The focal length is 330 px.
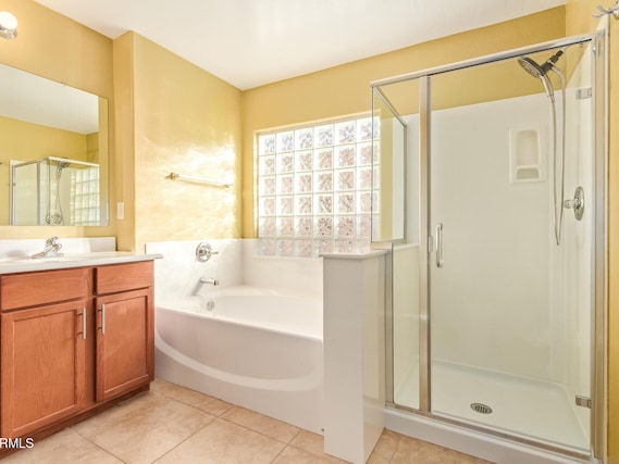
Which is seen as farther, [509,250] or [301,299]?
[301,299]

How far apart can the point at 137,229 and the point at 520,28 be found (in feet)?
9.23

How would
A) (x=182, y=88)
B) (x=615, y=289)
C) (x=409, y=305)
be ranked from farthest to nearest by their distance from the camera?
(x=182, y=88) > (x=409, y=305) > (x=615, y=289)

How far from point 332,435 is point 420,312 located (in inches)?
28.4

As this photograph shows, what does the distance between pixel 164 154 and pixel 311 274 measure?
1.47 metres

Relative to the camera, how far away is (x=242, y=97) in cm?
317

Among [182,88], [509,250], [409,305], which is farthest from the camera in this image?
[182,88]

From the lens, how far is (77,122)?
2.11 metres

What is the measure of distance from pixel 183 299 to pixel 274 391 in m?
1.13

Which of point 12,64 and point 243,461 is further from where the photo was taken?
point 12,64

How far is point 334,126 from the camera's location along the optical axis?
9.17 ft

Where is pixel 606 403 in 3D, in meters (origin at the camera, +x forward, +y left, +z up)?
(1.31, -1.17, -0.68)

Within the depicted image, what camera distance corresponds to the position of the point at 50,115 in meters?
1.99

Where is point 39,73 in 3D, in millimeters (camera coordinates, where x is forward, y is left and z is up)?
(1935, 1612, 948)

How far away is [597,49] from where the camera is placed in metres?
1.35

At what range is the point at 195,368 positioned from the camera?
2.00 meters

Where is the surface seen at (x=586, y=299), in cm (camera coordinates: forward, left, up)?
(146, -122, -30)

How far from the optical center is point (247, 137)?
10.3 ft

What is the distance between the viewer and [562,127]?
1.78 metres

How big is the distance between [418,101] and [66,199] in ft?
7.17

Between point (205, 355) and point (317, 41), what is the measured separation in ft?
7.33

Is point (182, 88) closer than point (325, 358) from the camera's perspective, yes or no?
No

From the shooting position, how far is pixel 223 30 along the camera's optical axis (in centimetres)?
220
